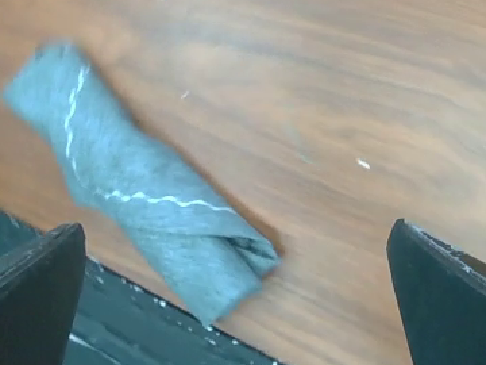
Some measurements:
Give your best guess for how wide the napkin is.

7.5 centimeters.

Could you estimate how far the napkin is from the camera?

39.5 centimeters.

